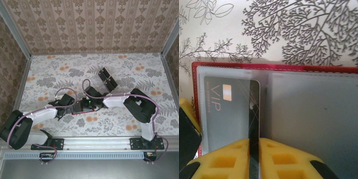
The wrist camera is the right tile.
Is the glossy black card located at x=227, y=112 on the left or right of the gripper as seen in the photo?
left
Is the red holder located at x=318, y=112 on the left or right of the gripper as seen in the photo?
right
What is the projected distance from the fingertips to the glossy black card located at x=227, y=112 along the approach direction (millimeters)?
28 millimeters
